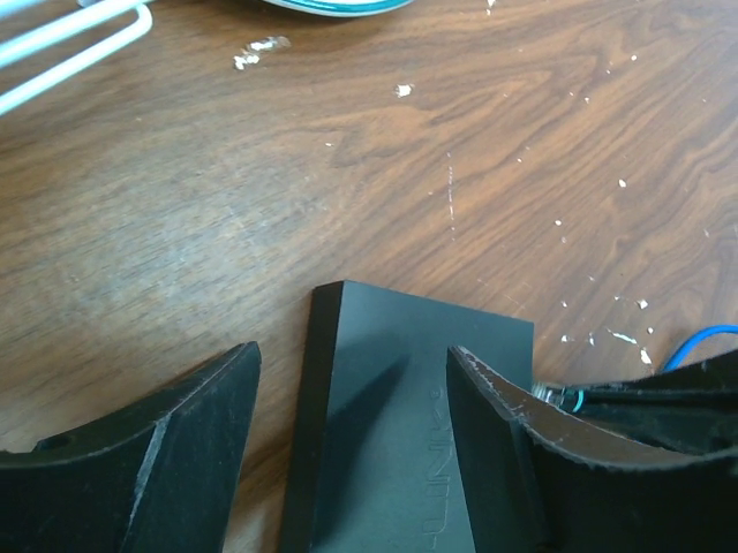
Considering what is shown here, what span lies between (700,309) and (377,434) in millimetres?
315

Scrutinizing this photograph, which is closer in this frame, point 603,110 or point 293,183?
point 293,183

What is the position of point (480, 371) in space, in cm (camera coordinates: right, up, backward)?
(2.7, -2.4, -11.6)

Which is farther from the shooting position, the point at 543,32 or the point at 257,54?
the point at 543,32

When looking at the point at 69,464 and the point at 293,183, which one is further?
the point at 293,183

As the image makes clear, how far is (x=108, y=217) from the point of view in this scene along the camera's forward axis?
14.3 cm

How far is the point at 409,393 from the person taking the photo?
0.542ft

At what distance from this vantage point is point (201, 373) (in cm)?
11.2

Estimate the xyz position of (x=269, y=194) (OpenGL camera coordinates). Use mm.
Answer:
(-41, 33, -172)

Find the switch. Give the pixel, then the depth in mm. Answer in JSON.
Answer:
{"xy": [404, 438], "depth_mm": 162}

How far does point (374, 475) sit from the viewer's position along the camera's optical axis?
0.15 meters

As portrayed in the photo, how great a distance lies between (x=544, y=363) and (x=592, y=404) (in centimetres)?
3.0

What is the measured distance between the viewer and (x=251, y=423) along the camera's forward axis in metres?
0.16

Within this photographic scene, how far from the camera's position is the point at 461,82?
235 mm

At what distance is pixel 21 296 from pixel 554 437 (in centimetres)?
14.5

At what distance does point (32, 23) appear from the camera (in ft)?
0.45

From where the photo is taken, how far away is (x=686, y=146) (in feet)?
1.19

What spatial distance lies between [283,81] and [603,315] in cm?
22.6
